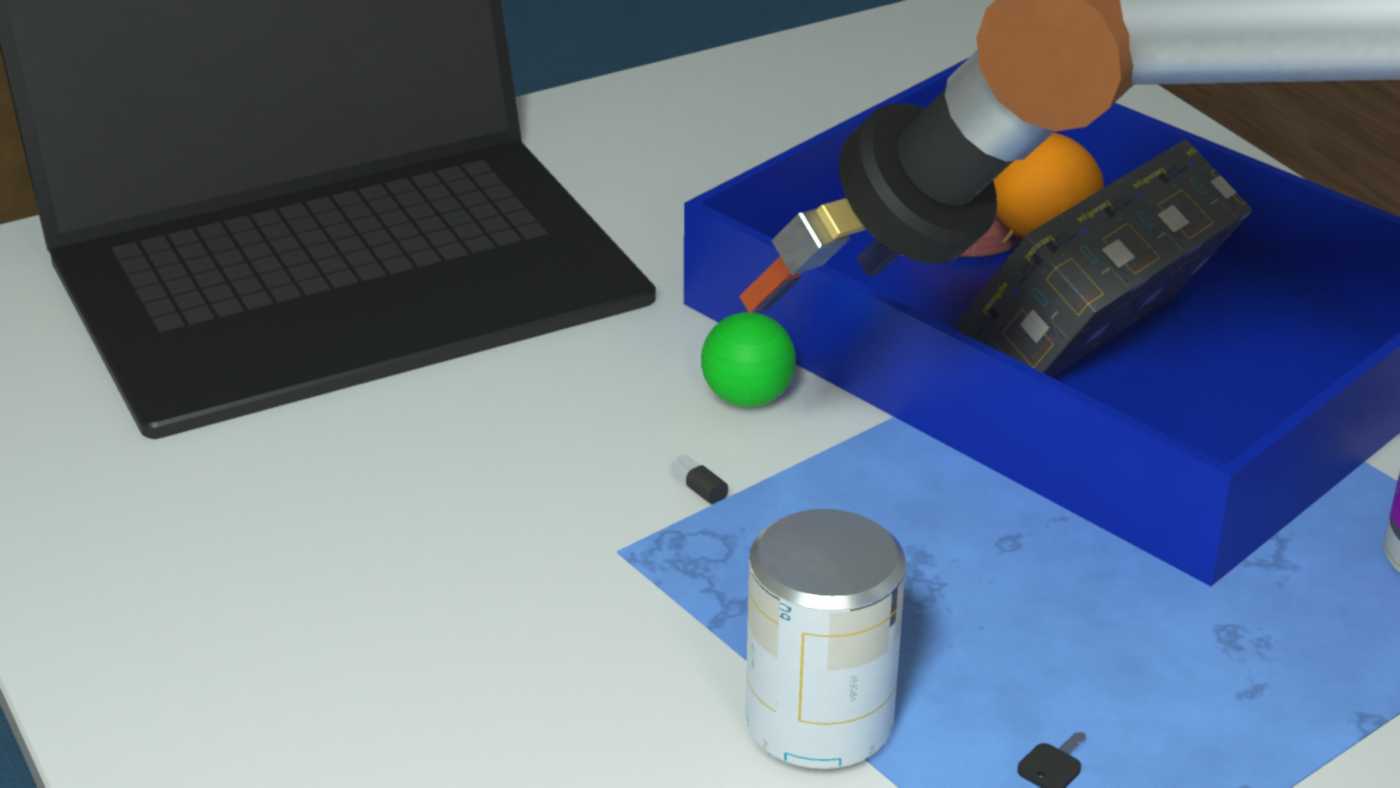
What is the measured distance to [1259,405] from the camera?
1.35 metres

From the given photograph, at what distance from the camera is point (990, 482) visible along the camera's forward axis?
4.242 feet

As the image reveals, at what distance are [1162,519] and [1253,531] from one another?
0.171 ft

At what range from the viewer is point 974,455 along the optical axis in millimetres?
1309

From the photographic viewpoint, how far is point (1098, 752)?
1113 millimetres

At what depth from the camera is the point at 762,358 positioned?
4.327 ft

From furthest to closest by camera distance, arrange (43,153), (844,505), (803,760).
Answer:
(43,153)
(844,505)
(803,760)

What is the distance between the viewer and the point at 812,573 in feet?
3.45

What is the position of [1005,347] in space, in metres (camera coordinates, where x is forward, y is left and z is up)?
(1.345, -0.182, 0.028)

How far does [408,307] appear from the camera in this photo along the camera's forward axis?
1.42m

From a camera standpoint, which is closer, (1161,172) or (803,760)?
(803,760)

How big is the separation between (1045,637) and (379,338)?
0.46m

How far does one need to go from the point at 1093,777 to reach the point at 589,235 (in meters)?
0.56

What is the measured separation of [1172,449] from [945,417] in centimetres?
16.0

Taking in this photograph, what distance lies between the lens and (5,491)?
128.2 centimetres

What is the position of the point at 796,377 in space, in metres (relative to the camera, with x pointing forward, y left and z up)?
(1.381, -0.059, 0.010)

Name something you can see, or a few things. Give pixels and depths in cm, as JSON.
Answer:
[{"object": "can", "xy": [823, 637], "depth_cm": 104.8}, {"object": "key", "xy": [1052, 763], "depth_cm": 110.2}]

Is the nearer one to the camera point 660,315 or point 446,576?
point 446,576
